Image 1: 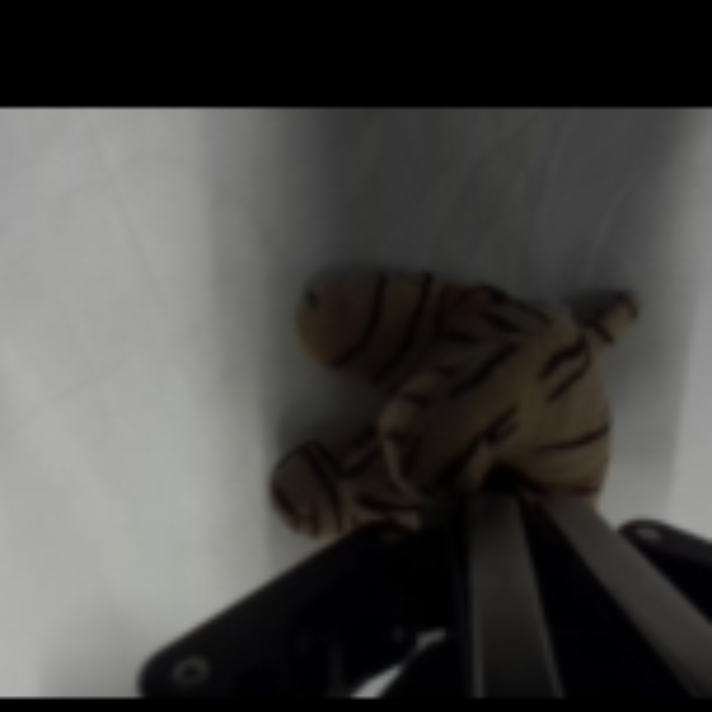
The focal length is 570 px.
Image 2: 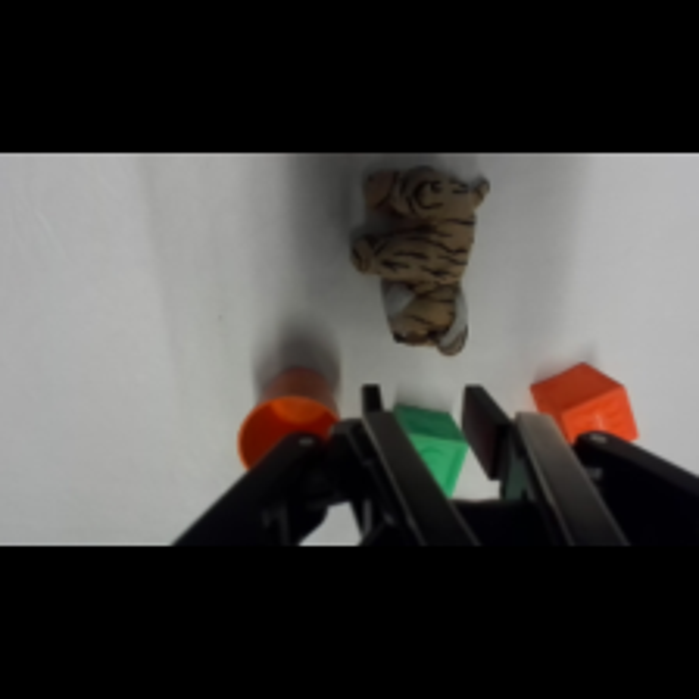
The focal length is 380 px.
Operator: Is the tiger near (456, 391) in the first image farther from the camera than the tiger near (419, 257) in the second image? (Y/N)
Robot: N
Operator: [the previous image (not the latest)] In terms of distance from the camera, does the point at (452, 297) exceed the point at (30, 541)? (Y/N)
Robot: N
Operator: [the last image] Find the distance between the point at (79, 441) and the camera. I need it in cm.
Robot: 35.2 centimetres
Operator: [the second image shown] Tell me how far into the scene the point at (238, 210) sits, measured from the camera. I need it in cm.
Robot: 29.7 centimetres
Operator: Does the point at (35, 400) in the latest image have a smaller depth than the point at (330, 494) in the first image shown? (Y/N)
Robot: N
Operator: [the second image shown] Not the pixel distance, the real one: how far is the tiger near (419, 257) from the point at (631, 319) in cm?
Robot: 22.3 centimetres
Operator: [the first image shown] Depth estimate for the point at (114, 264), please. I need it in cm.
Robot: 17.3 centimetres
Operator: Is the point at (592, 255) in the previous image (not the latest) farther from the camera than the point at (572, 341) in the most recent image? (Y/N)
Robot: N
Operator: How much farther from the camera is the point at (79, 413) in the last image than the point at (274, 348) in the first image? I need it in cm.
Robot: 16.7 centimetres
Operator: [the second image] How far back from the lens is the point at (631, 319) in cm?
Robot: 34.3 centimetres
